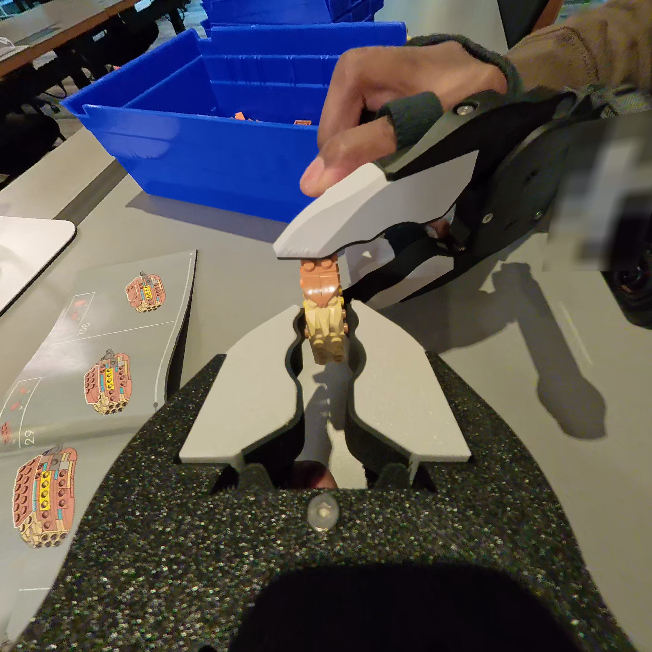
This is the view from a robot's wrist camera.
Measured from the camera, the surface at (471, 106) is 104 mm away.
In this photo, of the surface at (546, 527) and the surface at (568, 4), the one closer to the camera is the surface at (546, 527).
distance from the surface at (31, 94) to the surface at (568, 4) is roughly 4429 mm
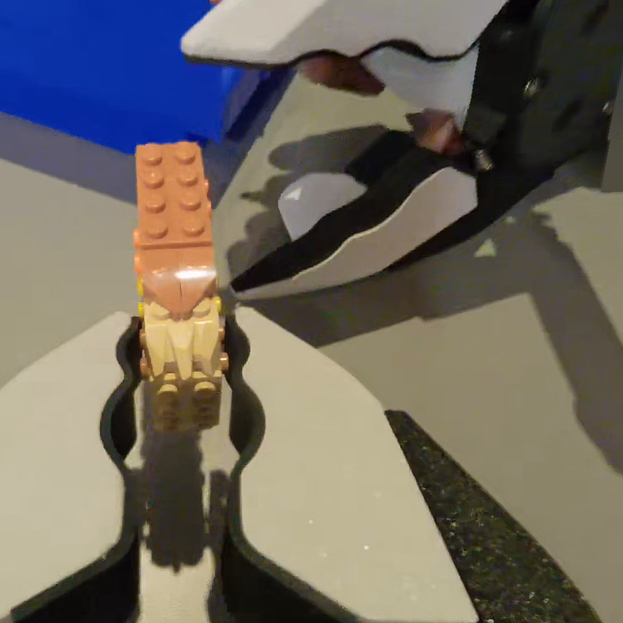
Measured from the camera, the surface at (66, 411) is 86 mm away.
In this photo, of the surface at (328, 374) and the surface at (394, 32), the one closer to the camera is the surface at (328, 374).
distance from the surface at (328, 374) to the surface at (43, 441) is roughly 53 mm
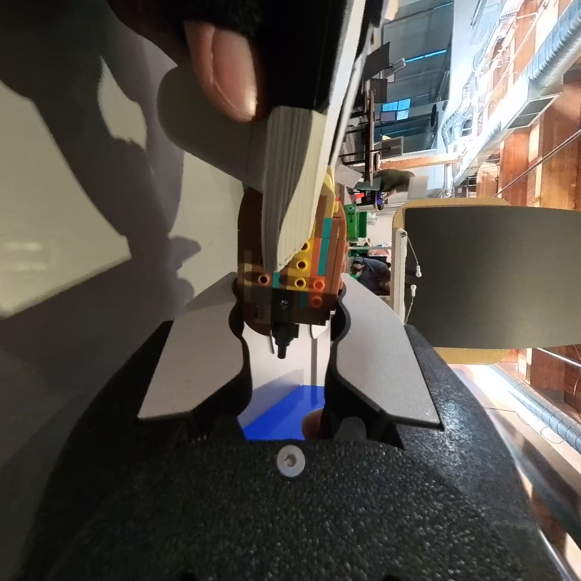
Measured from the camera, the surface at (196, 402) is 64 mm away.
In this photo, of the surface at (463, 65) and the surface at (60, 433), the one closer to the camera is the surface at (60, 433).
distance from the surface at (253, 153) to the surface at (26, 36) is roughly 96 mm
